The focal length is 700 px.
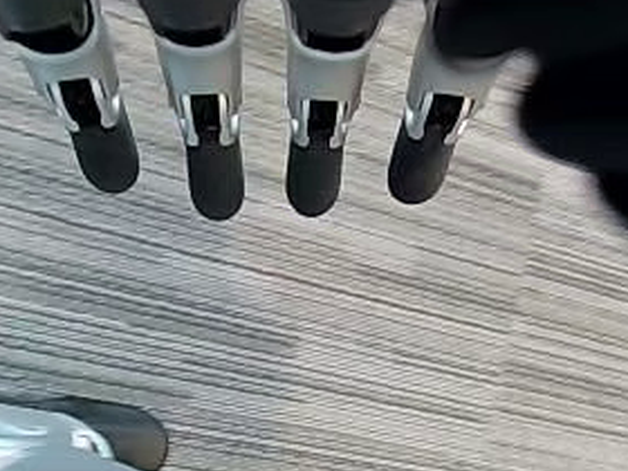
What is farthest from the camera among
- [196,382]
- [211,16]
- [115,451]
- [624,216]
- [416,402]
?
[416,402]

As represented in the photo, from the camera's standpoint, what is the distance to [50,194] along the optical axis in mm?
517

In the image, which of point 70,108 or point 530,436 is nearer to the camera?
point 70,108

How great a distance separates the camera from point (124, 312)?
1.725ft

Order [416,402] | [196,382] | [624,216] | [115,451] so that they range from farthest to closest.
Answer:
[416,402] > [196,382] > [115,451] > [624,216]

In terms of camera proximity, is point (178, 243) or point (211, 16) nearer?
point (211, 16)

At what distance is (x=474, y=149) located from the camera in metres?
0.640

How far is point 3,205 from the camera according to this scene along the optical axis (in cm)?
50.5

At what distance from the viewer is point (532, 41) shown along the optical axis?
0.076 metres

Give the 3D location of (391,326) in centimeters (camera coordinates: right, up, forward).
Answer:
(6.7, -7.9, 60.1)

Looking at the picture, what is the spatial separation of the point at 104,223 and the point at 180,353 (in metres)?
0.112

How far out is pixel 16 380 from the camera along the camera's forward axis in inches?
19.36

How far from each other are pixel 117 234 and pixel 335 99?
1.289ft

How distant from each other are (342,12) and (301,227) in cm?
45.0

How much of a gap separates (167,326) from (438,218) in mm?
253

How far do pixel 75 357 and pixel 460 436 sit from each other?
1.106 ft

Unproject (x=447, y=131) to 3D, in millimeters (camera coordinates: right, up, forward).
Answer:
(32, 24, 174)

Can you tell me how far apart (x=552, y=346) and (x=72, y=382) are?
424 millimetres

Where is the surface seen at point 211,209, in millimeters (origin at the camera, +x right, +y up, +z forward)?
(-28, 7, 195)

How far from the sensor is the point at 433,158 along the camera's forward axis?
18.3cm

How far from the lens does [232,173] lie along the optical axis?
0.623 ft

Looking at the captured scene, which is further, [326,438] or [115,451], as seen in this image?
[326,438]

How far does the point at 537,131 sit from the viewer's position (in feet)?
0.295
